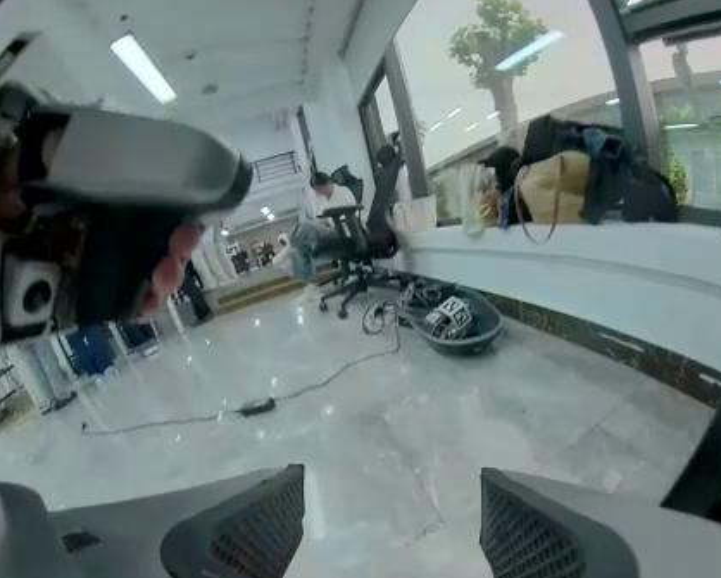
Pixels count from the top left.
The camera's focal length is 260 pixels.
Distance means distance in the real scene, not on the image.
What's the as-the-crow-flies distance from the point at (564, 397) to the point at (402, 332)? Tell me briefly. Answer: Around 0.773m, point to point.
How far is the point at (444, 352) located from the point at (169, 242)? Tell me briefly. Answer: About 0.914m, straight-line.
Camera-to-point at (444, 352) range? Tell me briefly. Answer: 0.897m or so.
Report the depth value at the point at (564, 397). Tell me briefly. Answer: Roughly 0.513m.
From this vantage point, how far off is the point at (402, 332)? Answer in a sentence. Answer: It's roughly 1.210m from the lens.
The point at (440, 504) vs the point at (169, 242): how much deeper into the scene is the first? Tell me briefly. Answer: 0.242m farther.
